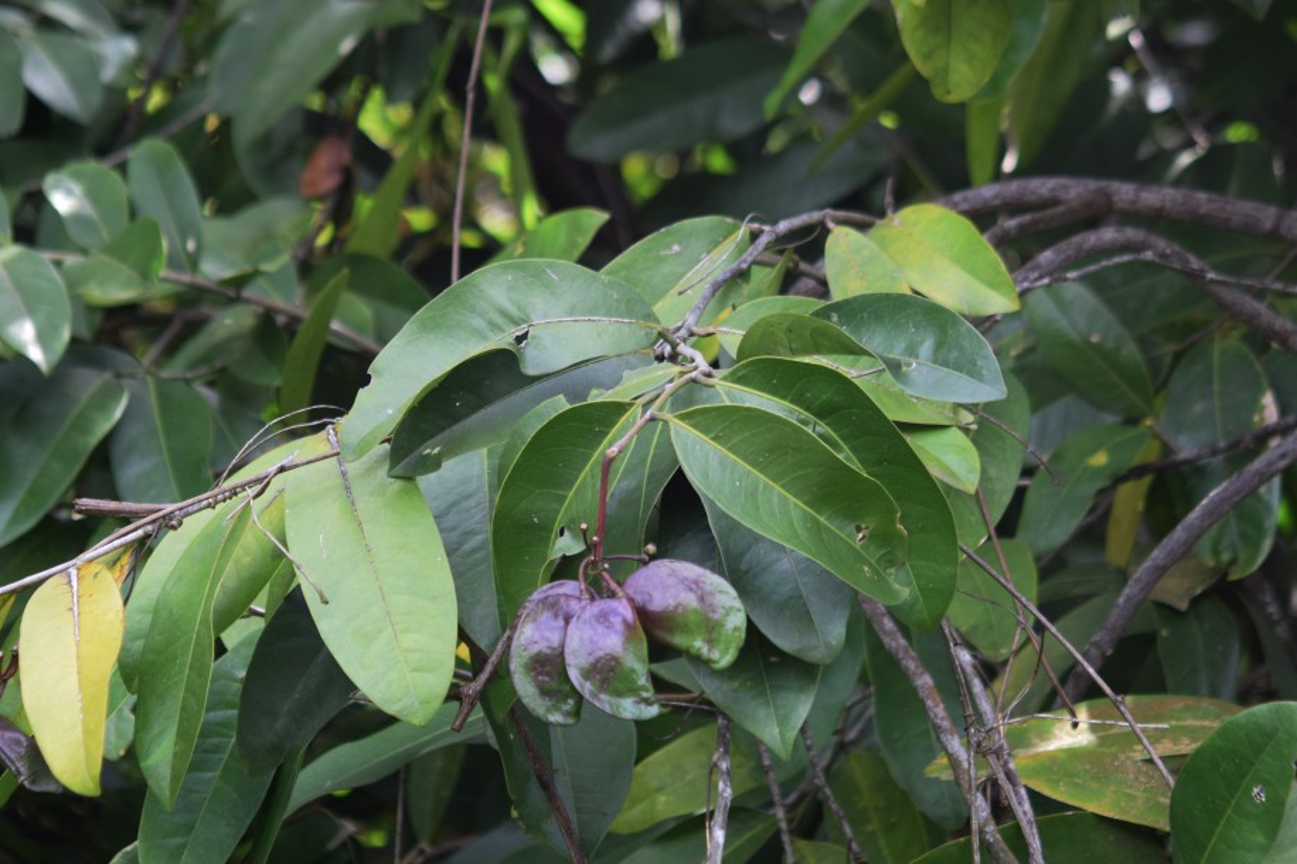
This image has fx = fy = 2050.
<question>how wide is the insect-damaged leaf at pixel (x=374, y=581), more than 0.02 m?
[a] No [b] Yes</question>
<answer>b</answer>
<question>Can u tell how long the ripe purple fruit cluster is
[a] 0.076 m [b] 0.037 m [c] 0.018 m</question>
<answer>a</answer>
<question>Any idea how wide the yellow leaf at pixel (x=71, y=670) is?
[a] 0.016 m [b] 0.030 m</question>
<answer>b</answer>
<question>Grasp planning: width of the green leaf at pixel (x=499, y=322)?
[a] 0.021 m [b] 0.040 m</question>
<answer>b</answer>
<question>What is the distance between the camera and the yellow leaf at pixel (x=71, y=670)?
[a] 2.305 m [b] 0.682 m [c] 1.254 m [d] 4.238 m</question>
<answer>b</answer>
